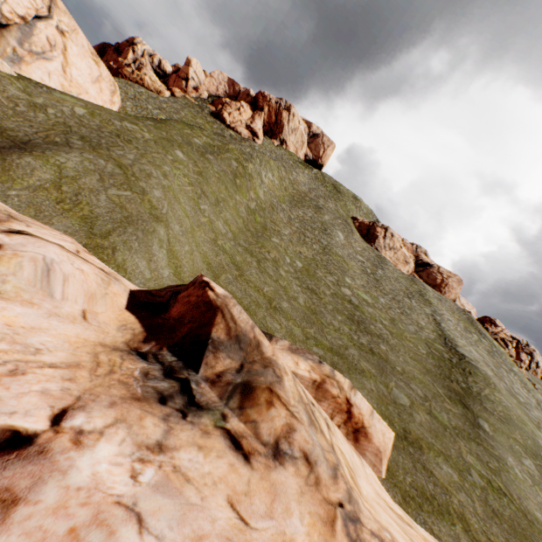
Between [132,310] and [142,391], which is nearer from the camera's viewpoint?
[142,391]

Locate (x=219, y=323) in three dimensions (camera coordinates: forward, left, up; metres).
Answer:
(9.03, 1.64, -1.70)

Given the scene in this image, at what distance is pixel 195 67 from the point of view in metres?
66.8

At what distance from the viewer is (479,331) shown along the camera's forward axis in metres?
40.9

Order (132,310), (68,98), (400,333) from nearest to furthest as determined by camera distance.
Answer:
(132,310)
(68,98)
(400,333)

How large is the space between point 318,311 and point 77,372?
707 inches

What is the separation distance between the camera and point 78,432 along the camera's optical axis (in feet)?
15.0

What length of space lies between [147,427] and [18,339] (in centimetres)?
330

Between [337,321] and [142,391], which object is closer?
[142,391]

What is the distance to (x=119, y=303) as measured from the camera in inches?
373

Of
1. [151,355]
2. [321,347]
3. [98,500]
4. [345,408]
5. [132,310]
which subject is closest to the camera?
[98,500]

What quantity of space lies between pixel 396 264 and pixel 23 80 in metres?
53.8

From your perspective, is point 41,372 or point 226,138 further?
point 226,138

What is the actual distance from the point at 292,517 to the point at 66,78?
30.8 metres

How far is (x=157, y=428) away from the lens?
18.1 feet

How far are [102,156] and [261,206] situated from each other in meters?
18.9

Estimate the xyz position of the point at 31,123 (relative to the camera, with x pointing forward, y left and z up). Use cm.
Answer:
(1508, 1285, 794)

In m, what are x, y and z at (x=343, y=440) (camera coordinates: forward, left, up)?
(10.25, -2.68, -6.18)

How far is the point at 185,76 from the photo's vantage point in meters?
65.5

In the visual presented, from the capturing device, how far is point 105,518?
11.1 feet

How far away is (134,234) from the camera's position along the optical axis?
1277cm

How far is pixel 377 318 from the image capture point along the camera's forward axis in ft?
87.4

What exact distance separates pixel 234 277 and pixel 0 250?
12.3m
